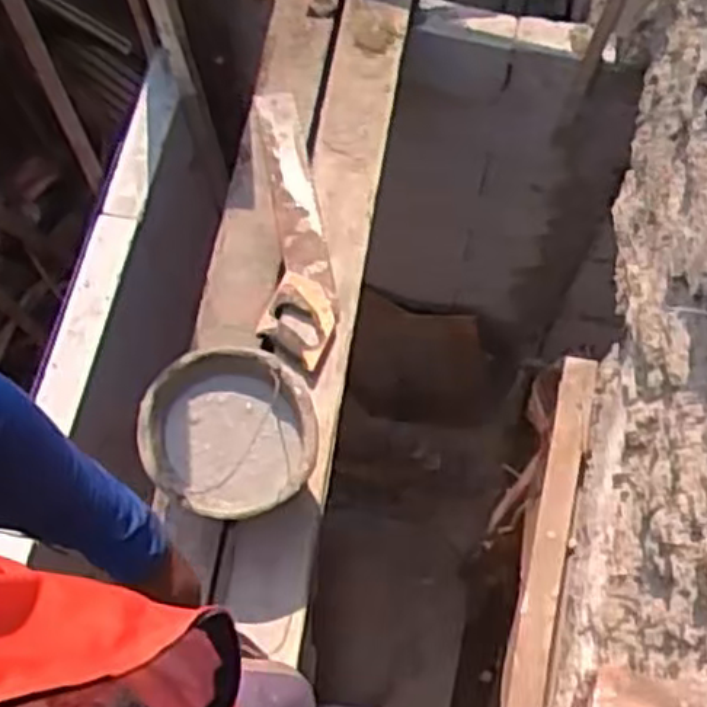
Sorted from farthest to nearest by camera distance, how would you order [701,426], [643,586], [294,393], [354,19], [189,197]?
[189,197] > [354,19] > [294,393] > [643,586] > [701,426]

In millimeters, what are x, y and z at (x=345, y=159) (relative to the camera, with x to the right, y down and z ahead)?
(-14, -330, 1620)

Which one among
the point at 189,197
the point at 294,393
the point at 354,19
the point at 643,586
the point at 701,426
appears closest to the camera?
the point at 701,426

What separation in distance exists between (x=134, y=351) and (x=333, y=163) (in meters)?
0.719

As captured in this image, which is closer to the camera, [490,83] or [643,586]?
[643,586]

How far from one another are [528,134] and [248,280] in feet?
2.536

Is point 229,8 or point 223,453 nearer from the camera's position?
point 223,453

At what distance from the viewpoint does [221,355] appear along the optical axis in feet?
4.443

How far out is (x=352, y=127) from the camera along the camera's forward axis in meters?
1.651

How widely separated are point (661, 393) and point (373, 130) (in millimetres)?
823

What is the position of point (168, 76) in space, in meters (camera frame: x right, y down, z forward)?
(-0.347, -0.519, 1.789)

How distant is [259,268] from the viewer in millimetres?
1576

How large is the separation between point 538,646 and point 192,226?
45.98 inches

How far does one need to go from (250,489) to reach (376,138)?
0.646 metres

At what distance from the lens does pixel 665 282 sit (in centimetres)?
106.6

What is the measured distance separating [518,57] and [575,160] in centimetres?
34.6

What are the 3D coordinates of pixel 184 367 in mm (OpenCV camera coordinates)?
(-241, 19, 1366)

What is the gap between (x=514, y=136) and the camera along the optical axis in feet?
6.639

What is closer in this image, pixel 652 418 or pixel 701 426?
pixel 701 426

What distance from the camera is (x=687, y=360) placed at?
37.04 inches

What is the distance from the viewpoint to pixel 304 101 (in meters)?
1.683

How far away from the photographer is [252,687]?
0.857 meters

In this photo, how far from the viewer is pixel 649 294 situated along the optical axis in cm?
110.8
